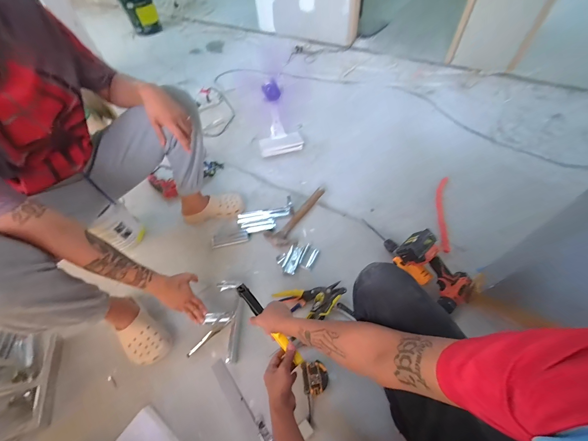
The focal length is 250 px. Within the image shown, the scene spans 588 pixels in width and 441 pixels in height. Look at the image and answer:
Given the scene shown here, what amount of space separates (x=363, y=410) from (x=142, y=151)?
3.102ft

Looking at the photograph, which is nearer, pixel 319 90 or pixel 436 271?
pixel 436 271

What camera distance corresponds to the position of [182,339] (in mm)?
778

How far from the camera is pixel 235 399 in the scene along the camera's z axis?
2.231 ft

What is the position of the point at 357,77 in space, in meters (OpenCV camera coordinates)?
(0.392, -0.881, 1.551)

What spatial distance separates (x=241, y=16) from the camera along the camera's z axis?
2.188 meters

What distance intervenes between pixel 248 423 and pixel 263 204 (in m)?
0.736

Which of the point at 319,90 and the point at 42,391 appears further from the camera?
the point at 319,90

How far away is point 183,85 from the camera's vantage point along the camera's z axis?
5.638 ft

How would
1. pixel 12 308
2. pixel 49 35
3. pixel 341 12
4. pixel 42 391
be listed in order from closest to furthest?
pixel 12 308 → pixel 49 35 → pixel 42 391 → pixel 341 12

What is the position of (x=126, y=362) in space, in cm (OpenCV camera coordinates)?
(-50.3, 42.8, 75.6)

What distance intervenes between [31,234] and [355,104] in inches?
64.65

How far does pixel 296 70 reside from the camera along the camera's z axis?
1.703 metres

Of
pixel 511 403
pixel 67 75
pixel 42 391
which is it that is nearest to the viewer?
pixel 511 403

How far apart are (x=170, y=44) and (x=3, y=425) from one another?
2525 mm

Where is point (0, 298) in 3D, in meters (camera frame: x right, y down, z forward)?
(-0.521, 0.139, 0.448)

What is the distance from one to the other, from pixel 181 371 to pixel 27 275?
45.1 cm

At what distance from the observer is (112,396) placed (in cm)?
69.8

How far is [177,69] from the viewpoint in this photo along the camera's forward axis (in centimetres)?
185.3

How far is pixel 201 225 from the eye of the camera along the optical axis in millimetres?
992

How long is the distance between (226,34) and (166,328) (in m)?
2.350

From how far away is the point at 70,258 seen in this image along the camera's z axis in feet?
1.832

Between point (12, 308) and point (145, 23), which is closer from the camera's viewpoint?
point (12, 308)
